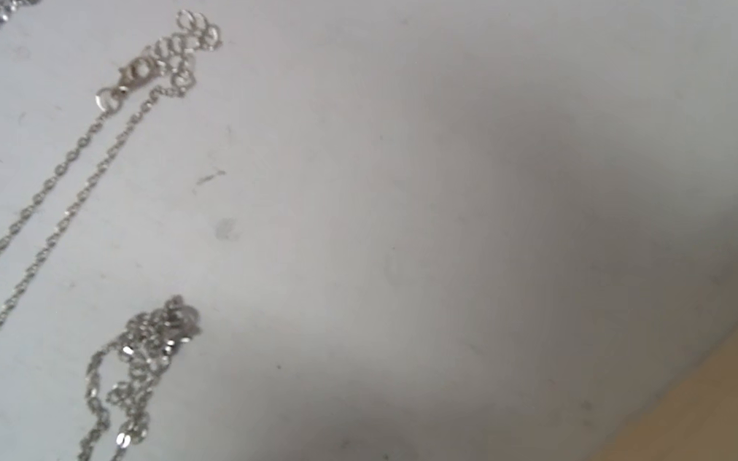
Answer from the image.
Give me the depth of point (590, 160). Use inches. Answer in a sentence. The range from the camera to point (590, 160) is 5.1 in.
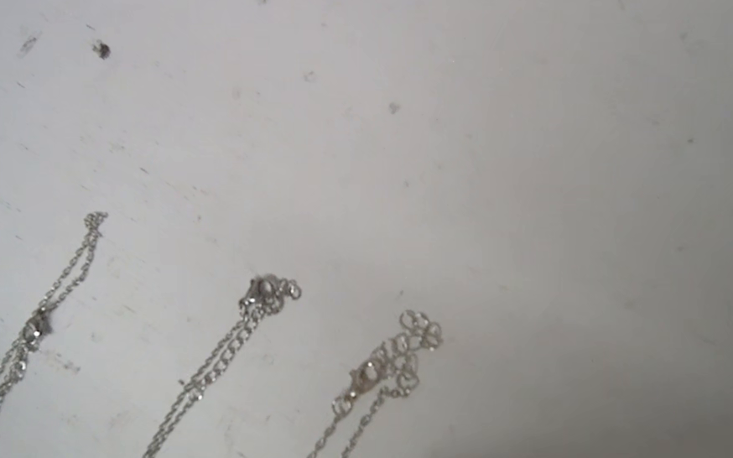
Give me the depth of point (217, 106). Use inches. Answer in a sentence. The range from the camera to point (217, 106) is 6.4 in.
